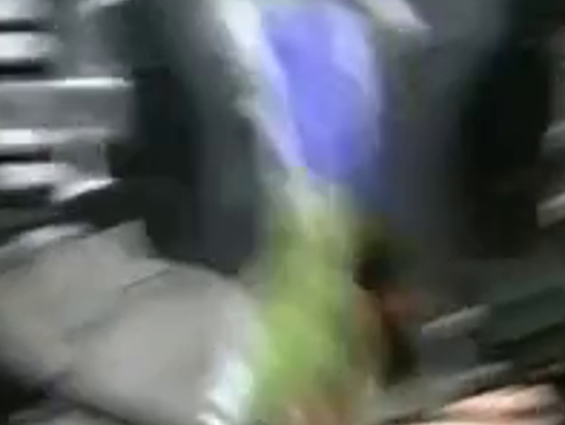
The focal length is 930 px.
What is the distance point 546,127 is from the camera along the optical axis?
0.18m

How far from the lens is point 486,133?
0.17m

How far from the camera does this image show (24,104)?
203 mm

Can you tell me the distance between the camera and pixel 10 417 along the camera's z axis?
24.88 inches

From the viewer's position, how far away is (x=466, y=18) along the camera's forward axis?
0.17 metres

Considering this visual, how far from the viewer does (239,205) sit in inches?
7.58
